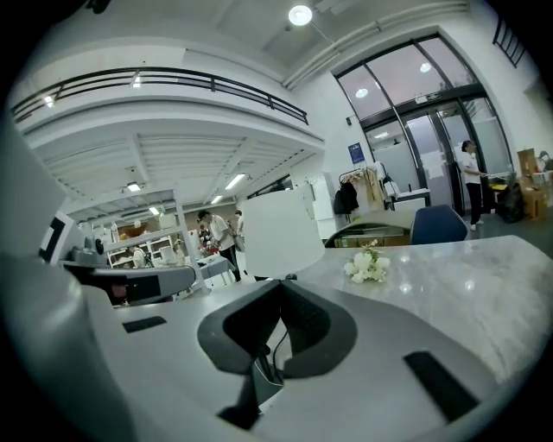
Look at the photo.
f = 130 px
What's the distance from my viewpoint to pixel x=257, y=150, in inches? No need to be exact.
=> Its depth is about 115 in.
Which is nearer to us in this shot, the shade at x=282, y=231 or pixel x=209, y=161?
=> Looks like the shade at x=282, y=231.
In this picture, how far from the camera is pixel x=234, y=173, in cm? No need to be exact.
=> About 359 cm.
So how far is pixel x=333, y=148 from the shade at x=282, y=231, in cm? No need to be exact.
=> 346 cm or so.
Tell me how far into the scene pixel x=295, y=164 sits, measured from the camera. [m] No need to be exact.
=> Approximately 3.83 m.
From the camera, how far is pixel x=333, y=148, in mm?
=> The camera is 2954 mm from pixel x=333, y=148.
